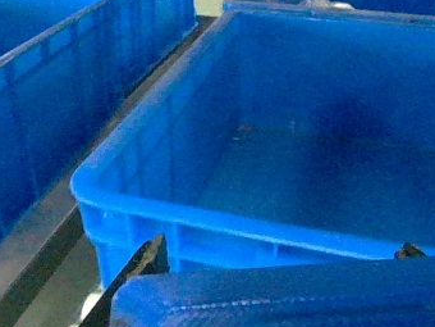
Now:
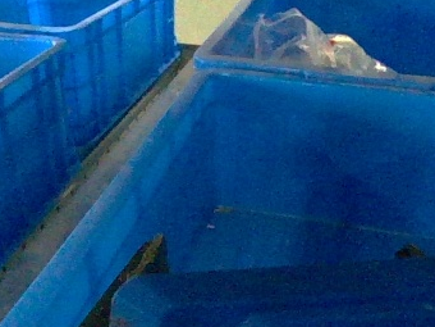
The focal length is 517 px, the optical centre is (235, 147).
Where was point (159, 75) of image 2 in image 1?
[182, 39]
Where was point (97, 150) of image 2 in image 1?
[136, 91]
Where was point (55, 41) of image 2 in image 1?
out of view
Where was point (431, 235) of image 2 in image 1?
[414, 144]
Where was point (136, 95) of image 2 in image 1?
[164, 53]
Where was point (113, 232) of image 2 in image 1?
[179, 94]
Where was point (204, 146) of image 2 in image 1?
[231, 69]
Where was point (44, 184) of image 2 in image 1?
[99, 107]
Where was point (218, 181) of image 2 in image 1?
[241, 104]
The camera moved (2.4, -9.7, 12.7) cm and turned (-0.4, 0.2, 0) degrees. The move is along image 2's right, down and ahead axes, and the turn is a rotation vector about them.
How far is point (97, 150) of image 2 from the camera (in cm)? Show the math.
Same point in image 1: (136, 91)
Lens distortion: small
Without the rotation = (136, 91) rotated by (0.4, -0.2, 0) degrees = (134, 87)
Shift in y = 87 - 150 = -63 px
Pixels from centre = 87 - 147 = -60 px
Depth = (focal length · move down - pixels from centre · move ahead) / shift = (517 · (-9.7) - (-60) · 12.7) / (-63) = (-5014.9 - (-762)) / (-63) = -4252.9 / (-63) = 67.5 cm
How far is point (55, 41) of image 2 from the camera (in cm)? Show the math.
Same point in image 1: out of view, so can't triangulate
Estimated depth ≈ 56.2 cm
